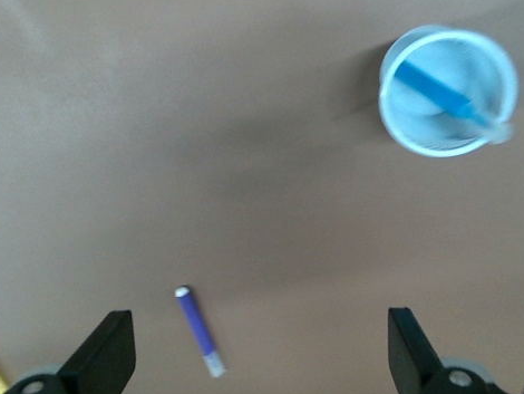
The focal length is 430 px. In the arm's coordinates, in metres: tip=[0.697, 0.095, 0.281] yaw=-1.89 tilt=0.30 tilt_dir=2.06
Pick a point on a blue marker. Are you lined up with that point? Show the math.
Blue marker: at (187, 301)
Spot straight below the gripper: (337, 127)
Gap right in the picture ≈ -0.172 m
Gap up in the picture ≈ -0.224 m
Picture right, in the arm's axes = (cos(yaw), sin(yaw)) = (cos(-1.89), sin(-1.89)) = (-0.314, -0.949)
Picture up, in the arm's axes = (-sin(yaw), cos(yaw)) = (0.949, -0.314)
Move = gap right · picture right + gap up · picture up = -0.172 · (-0.314, -0.949) + (-0.224) · (0.949, -0.314) = (-0.159, 0.234) m
New position = tip + move = (0.697, 0.095) + (-0.159, 0.234) = (0.538, 0.329) m
Length of the move = √((-0.159)² + 0.234²) = 0.283 m
Lined up (within 0.02 m)? 0.283 ≥ 0.02, so no
